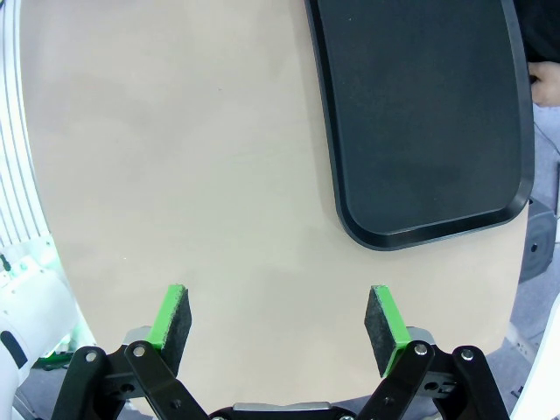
- Along the viewing direction, how far away is pixel (88,234)? No need to be exact. Reply in plain English.
- Pixel (88,234) is at a depth of 12 in.
- Estimate how far from the lens pixel (429,159) is. No need to be exact. Reply in plain English.
- The camera is separated from pixel (429,159) by 12 in.
- How far back from the lens is pixel (186,149)? No need to be exact. Reply in plain English.
- From the lens, pixel (186,149) is about 11 in away.
- depth of pixel (188,381)
No need to be exact. Reply in plain English.
- The camera sees pixel (188,381) at a depth of 15 in.
